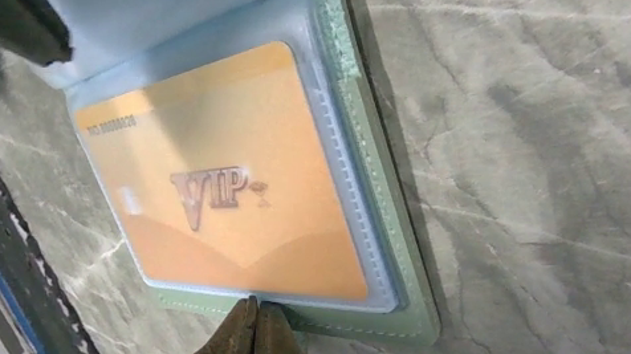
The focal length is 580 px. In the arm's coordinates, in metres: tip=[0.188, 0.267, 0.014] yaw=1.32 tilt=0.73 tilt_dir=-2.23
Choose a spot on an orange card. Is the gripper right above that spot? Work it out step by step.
Orange card: pixel (202, 143)
Going straight down, the gripper lands at: (274, 299)
Offset right in the image ≈ -0.015 m
Offset up in the image ≈ 0.043 m
Image right, in the arm's axes = (cos(yaw), sin(yaw)) = (cos(1.32), sin(1.32)) = (0.248, 0.969)
Image up, in the arm's axes = (-sin(yaw), cos(yaw)) = (-0.969, 0.248)
Move = offset right · image right + offset up · image up = -0.015 · (0.248, 0.969) + 0.043 · (-0.969, 0.248) = (-0.045, -0.004) m
New position = tip + move = (0.188, 0.267) + (-0.045, -0.004) = (0.143, 0.263) m
Length of the move = √((-0.045)² + (-0.004)²) = 0.045 m
Lined up (within 0.02 m)? 0.045 ≥ 0.02, so no
